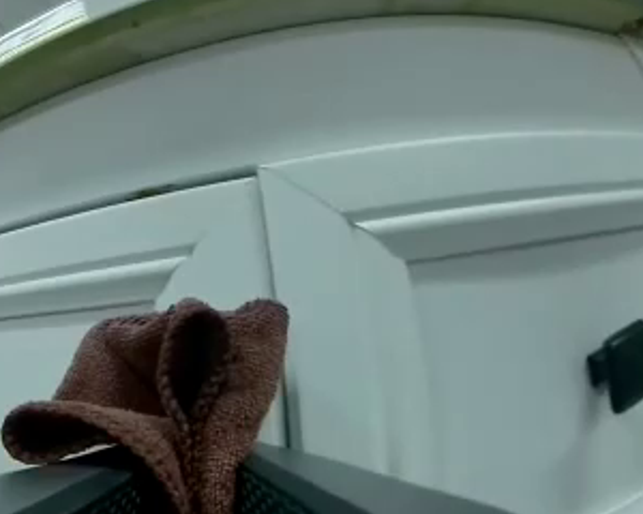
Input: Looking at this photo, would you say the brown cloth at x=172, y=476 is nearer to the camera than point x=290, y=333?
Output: yes
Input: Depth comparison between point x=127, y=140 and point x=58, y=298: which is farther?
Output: point x=127, y=140
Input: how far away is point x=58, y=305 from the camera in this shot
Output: 116 mm
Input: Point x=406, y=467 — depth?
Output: 111 mm
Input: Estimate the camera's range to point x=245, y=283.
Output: 124 mm
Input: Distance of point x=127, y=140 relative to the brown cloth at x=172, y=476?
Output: 155 mm
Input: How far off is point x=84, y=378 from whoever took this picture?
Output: 89 mm
